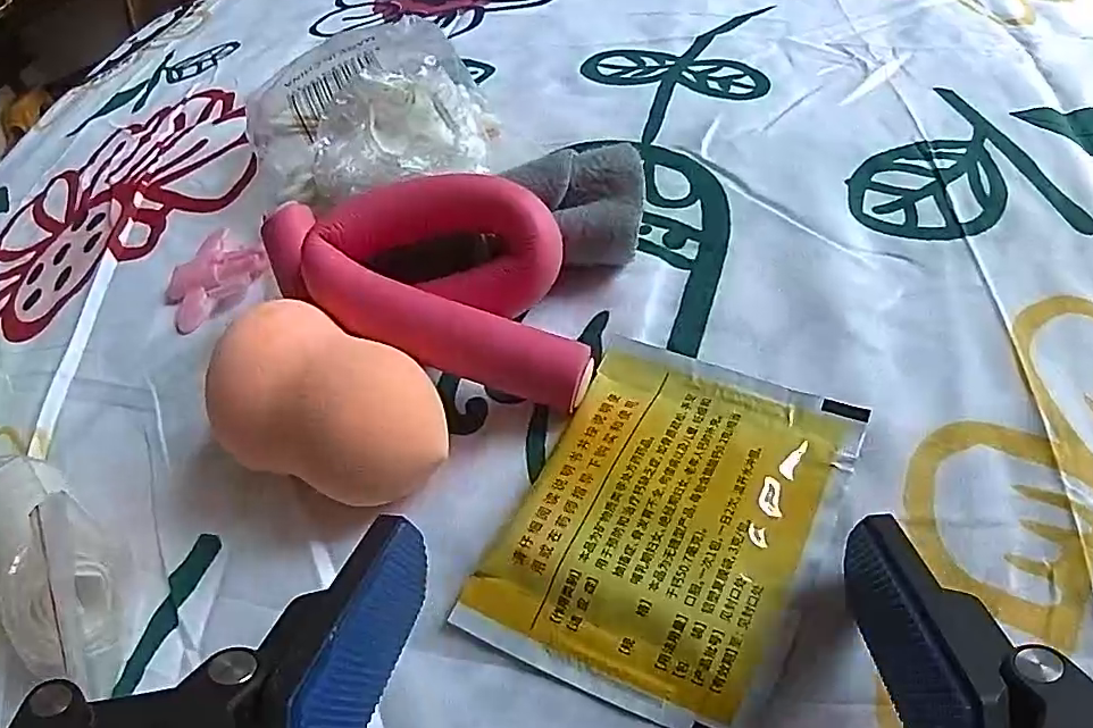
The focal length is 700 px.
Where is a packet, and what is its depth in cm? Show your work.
Position in the image: (644, 576)
Edges: (540, 471), (803, 584)
Size in pixels = √((803 − 540)² + (584 − 471)²) = 286 px
True size ≈ 5.5 cm
Depth = focal length × true size / size in pixels = 700 × 5.5 / 286 = 13.5 cm
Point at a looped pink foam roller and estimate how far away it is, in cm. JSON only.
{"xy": [449, 324], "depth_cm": 14.2}
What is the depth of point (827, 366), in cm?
15.3
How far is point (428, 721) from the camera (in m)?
0.111
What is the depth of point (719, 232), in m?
0.185
